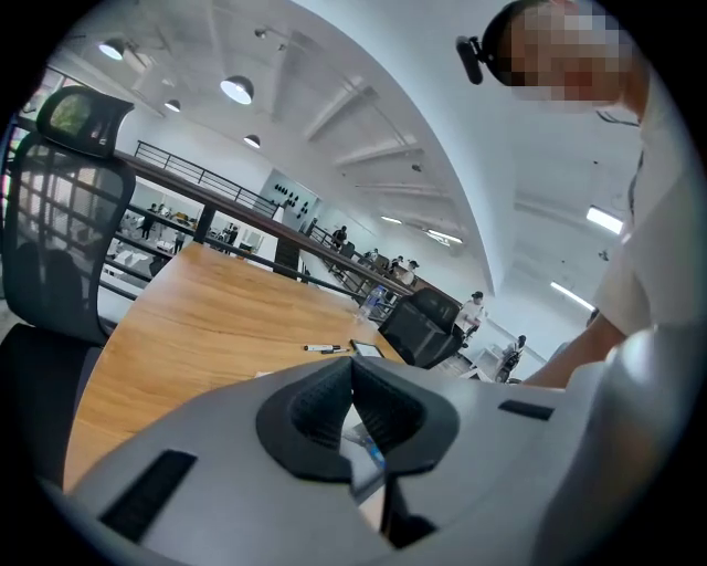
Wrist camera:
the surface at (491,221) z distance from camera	1.97 metres
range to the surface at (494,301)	4.27 metres
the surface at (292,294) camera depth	0.74 metres
